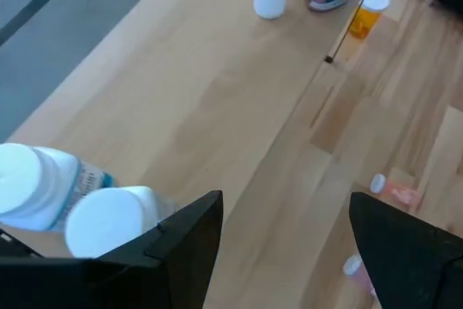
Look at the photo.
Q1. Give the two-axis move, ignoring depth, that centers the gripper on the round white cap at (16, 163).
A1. left: 0.144 metres, then up: 0.002 metres

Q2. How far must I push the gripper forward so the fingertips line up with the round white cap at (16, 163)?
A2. 0.040 metres

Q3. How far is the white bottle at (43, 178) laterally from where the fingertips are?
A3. left: 0.132 metres

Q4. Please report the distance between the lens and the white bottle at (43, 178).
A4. 0.150 metres

